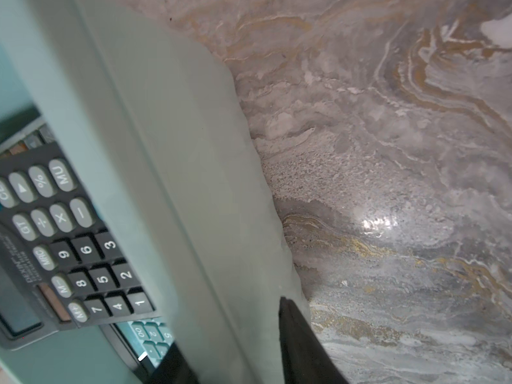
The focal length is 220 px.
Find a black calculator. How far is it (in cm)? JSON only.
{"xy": [44, 276], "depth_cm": 15.1}
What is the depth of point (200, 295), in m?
0.06
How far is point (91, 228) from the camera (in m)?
0.14
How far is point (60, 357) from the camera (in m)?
0.18
